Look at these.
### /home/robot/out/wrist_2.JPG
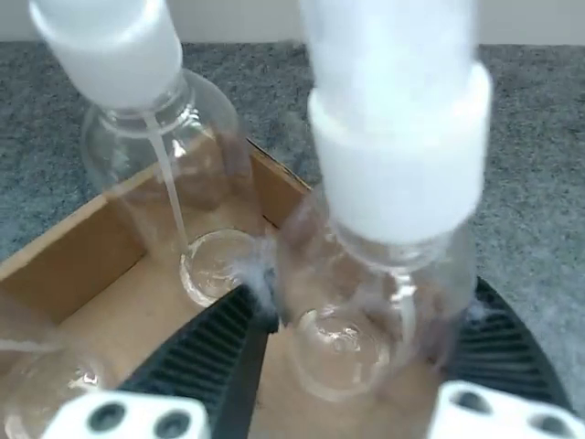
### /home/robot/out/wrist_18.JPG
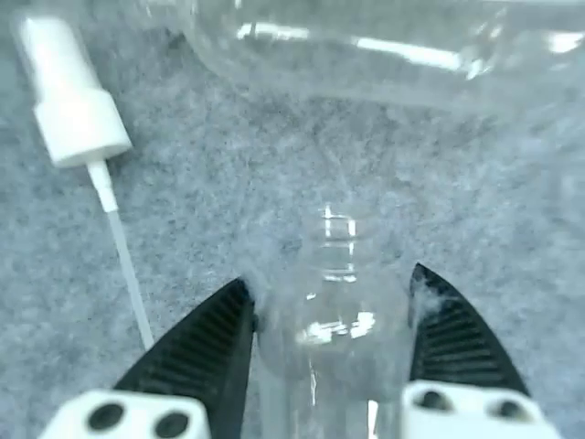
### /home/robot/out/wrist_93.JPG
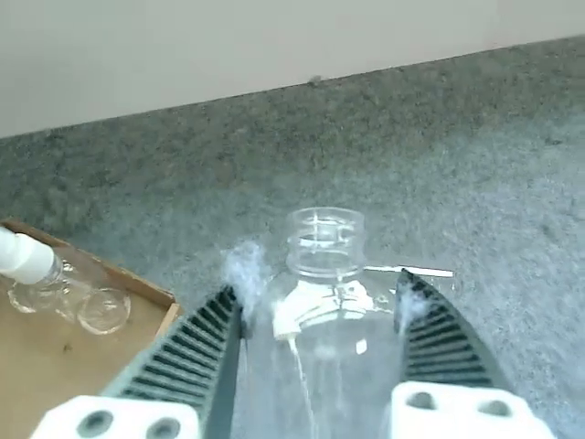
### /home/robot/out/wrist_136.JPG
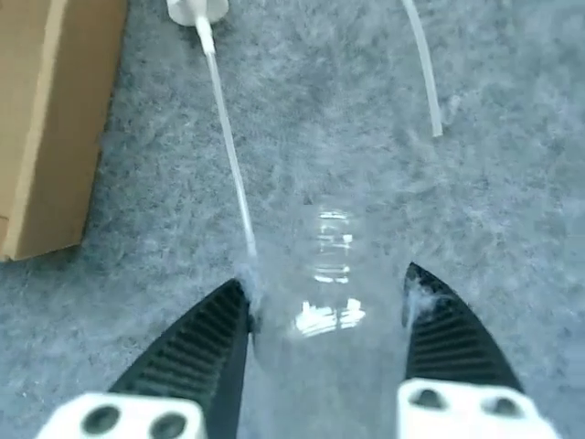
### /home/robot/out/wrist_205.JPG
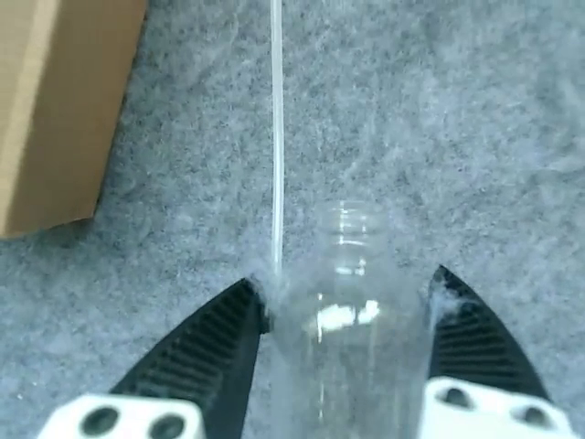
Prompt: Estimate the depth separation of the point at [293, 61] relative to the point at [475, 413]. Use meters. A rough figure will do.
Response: 0.06 m

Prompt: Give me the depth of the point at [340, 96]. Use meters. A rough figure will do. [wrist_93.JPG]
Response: 0.42 m

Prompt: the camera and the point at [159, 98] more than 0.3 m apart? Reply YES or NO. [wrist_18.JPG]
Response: NO

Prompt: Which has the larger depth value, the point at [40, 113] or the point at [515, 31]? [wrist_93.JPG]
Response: the point at [515, 31]

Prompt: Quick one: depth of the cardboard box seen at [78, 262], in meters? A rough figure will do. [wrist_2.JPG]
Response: 0.16 m

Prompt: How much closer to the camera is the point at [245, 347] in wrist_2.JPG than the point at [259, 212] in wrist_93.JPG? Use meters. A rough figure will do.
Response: 0.26 m

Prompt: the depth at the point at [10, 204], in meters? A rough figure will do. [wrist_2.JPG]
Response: 0.20 m

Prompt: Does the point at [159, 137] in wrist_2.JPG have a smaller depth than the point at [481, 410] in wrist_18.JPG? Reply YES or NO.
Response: NO

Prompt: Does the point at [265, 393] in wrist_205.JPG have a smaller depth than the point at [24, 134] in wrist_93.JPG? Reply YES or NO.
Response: YES

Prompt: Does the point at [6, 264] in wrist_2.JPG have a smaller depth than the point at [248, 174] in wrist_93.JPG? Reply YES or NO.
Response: YES

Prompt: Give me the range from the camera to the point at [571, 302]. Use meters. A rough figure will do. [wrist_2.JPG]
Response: 0.16 m

